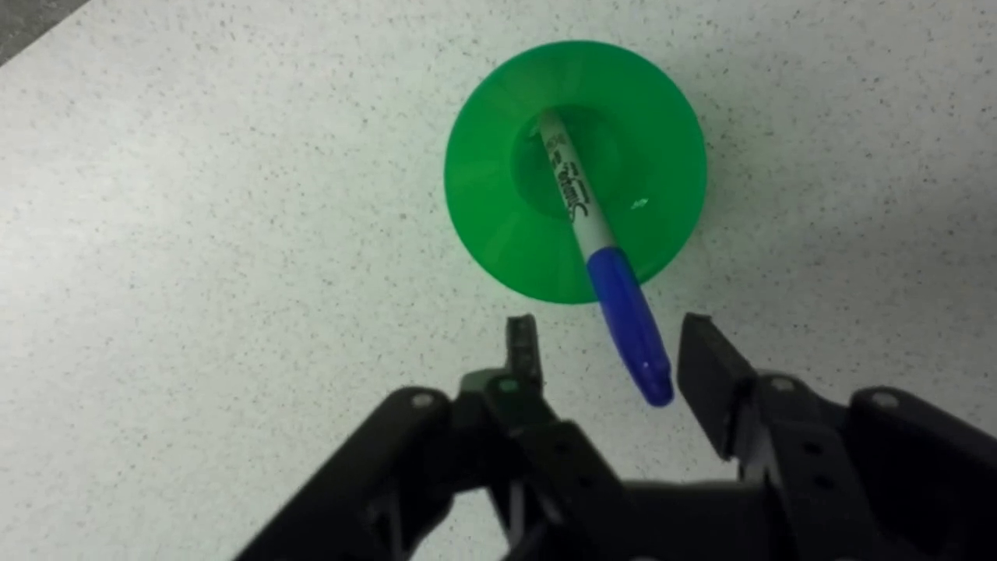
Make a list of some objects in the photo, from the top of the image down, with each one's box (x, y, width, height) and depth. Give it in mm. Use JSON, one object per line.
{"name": "green bowl", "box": [444, 41, 262, 262], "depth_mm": 180}
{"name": "blue marker pen", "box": [539, 110, 135, 297], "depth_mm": 149}

